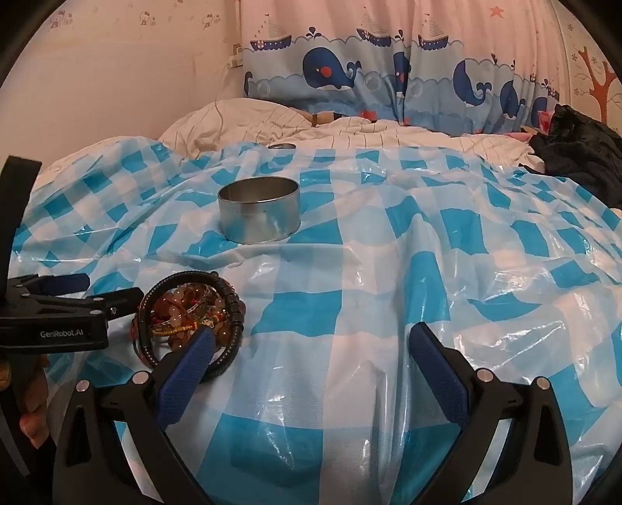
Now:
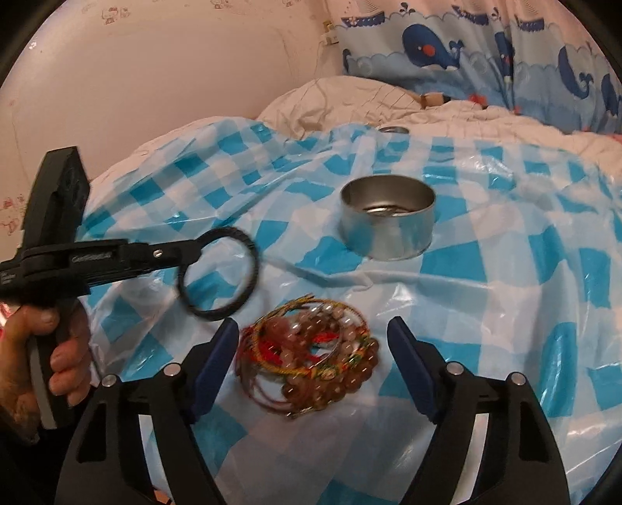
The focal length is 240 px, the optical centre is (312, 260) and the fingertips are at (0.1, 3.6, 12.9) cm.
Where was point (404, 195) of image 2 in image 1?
[273, 192]
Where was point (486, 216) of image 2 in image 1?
[348, 200]
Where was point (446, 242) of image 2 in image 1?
[311, 224]
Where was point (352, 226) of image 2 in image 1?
[227, 219]
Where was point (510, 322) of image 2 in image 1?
[370, 272]
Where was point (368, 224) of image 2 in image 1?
[239, 213]
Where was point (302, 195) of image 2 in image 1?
[190, 203]
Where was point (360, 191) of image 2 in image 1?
[236, 192]
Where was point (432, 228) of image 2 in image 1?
[299, 216]
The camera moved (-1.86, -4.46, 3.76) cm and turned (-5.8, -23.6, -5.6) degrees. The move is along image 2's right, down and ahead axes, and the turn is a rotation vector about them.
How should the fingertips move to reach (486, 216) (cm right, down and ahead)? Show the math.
Same point in image 1: (348, 200)
Lens distortion: too large to triangulate
Estimated depth ≈ 19.6 cm
Right of the camera ≈ 18.0 cm
Down from the camera ≈ -4.6 cm
From the fingertips = (right, down, depth) − fingertips = (18.0, -4.6, 19.6) − (0.1, 3.6, 12.9) = (17.9, -8.2, 6.7) cm
Between the fingers? no
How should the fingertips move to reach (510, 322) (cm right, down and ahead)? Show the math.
Same point in image 1: (370, 272)
Lens distortion: too large to triangulate
Estimated depth ≈ 12.2 cm
Right of the camera ≈ 14.0 cm
Down from the camera ≈ 4.4 cm
From the fingertips = (right, down, depth) − fingertips = (14.0, 4.4, 12.2) − (0.1, 3.6, 12.9) = (13.9, 0.8, -0.7) cm
Between the fingers? no
